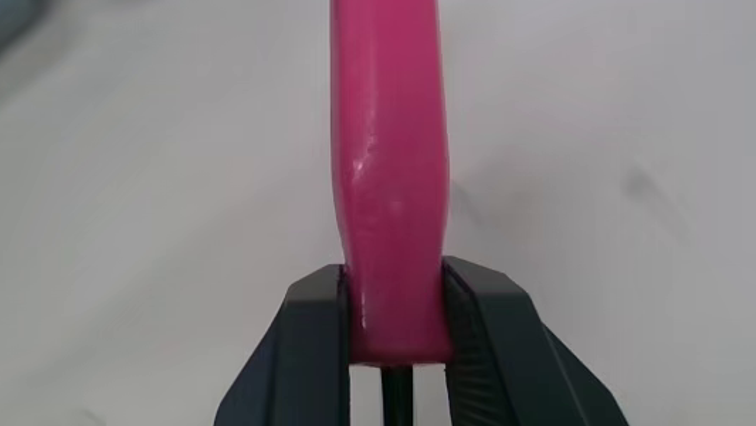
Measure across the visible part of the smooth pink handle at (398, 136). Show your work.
Real size ≈ 1.9 cm
Edge pixels: (332, 140), (446, 134)
Size in the image = √((446 - 332)² + (140 - 134)²) = 114 px
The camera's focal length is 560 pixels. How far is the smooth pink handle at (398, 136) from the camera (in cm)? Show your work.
Depth = focal length · real size / size in the image = 560 · 1.9 / 114 = 9.3 cm
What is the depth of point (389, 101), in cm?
9.2
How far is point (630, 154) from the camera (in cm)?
16.0
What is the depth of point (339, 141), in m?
0.095
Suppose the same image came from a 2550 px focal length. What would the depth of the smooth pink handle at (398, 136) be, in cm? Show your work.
Depth = focal length · real size / size in the image = 2550 · 1.9 / 114 = 42.5 cm
